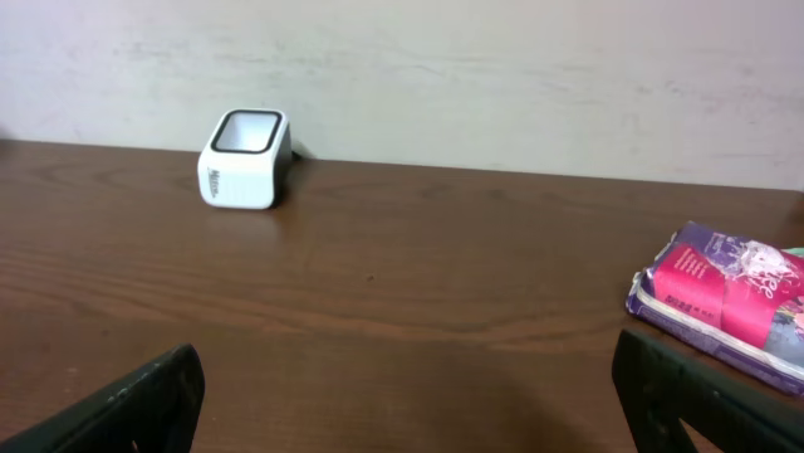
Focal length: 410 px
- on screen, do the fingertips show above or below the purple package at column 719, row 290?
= below
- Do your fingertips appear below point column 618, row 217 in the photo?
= yes
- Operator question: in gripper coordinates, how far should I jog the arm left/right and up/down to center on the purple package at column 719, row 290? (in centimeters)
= right by 24.3, down by 10.2
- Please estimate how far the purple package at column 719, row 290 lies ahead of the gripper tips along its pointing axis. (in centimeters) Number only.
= 18.9
